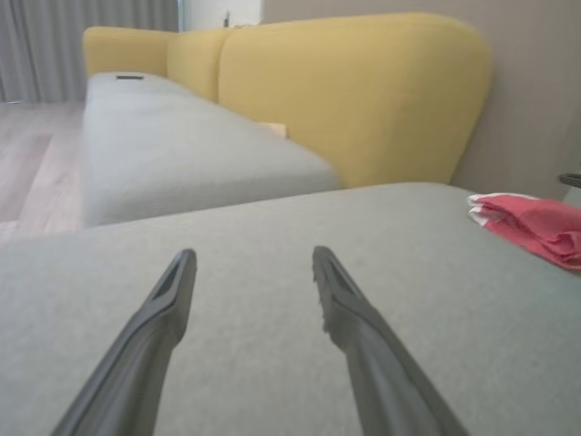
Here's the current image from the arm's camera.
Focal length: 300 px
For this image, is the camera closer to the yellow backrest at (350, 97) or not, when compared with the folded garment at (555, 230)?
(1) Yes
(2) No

(2)

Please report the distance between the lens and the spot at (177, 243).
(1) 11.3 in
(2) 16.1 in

(1)

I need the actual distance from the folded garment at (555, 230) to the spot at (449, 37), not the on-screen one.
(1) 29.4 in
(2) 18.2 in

(2)

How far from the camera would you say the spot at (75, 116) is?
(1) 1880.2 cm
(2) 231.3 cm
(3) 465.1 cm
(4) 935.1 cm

(2)

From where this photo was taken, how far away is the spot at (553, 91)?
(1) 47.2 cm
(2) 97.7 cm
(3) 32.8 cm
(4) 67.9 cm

(4)

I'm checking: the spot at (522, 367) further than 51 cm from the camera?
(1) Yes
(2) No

(2)

